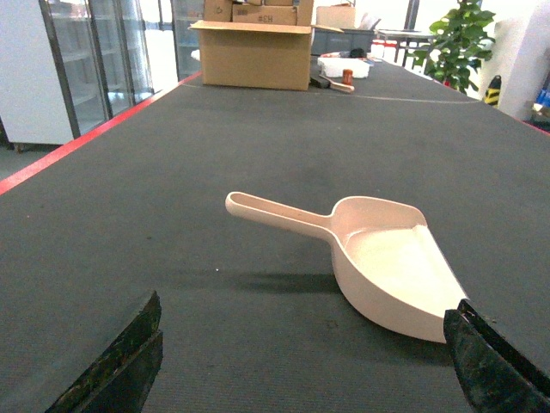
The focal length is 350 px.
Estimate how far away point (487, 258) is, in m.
0.464
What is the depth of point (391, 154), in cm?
81.1
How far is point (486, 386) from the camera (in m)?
0.083
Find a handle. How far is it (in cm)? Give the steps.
Location: (243, 206)
Opposite edges: (225, 200), (327, 228)
Apparent size = sqrt((327 - 225)^2 + (228 - 200)^2) = 106 px
Real size ≈ 11.3 cm
Depth = focal length * real size / apparent size = 350 * 11.3 / 106 = 37.3 cm
